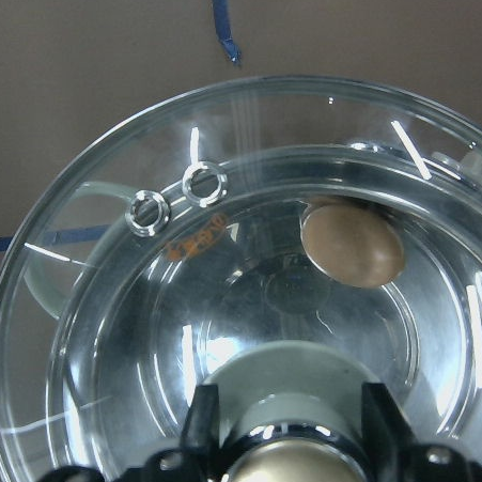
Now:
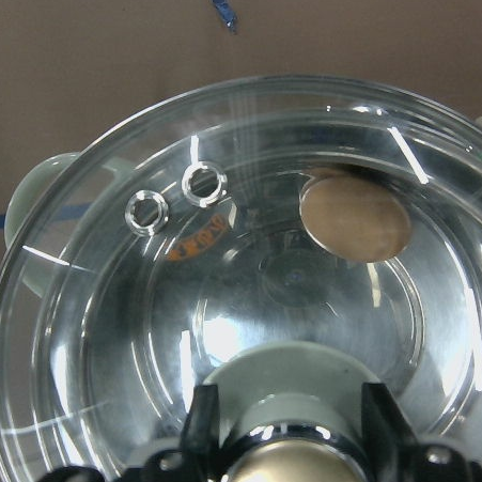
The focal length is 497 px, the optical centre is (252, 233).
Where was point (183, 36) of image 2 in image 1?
[190, 70]
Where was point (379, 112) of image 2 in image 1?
[376, 150]
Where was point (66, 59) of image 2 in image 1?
[78, 89]
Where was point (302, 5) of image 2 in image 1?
[303, 42]
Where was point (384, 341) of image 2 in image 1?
[380, 363]
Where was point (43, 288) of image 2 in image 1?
[58, 311]
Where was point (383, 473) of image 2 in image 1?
on the gripper
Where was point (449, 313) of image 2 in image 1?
[442, 336]
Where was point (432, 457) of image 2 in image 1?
on the gripper
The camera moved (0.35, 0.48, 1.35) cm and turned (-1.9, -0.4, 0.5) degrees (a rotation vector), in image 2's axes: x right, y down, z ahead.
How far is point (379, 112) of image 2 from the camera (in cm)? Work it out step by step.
In image 1: (376, 150)
Lens distortion: small
Corrected for the turn = (376, 150) rotated by (1.9, 0.4, -0.5) degrees = (380, 132)
Disparity in y = 132 − 112 = 20 px
Pixels from centre = 132 − 233 = -101 px
Depth = (focal length × move down − pixels from centre × move ahead) / disparity = (497 × 0.48 − (-101) × 1.35) / 20 = (238.56 − (-136.35)) / 20 = 374.91 / 20 = 18.7 cm
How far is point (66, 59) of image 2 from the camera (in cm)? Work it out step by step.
In image 1: (78, 89)
Lens distortion: small
Corrected for the turn = (78, 89) rotated by (1.9, 0.4, -0.5) degrees = (79, 73)
Disparity in y = 73 − 59 = 14 px
Pixels from centre = 73 − 233 = -160 px
Depth = (focal length × move down − pixels from centre × move ahead) / disparity = (497 × 0.48 − (-160) × 1.35) / 14 = (238.56 − (-216)) / 14 = 454.56 / 14 = 32.5 cm
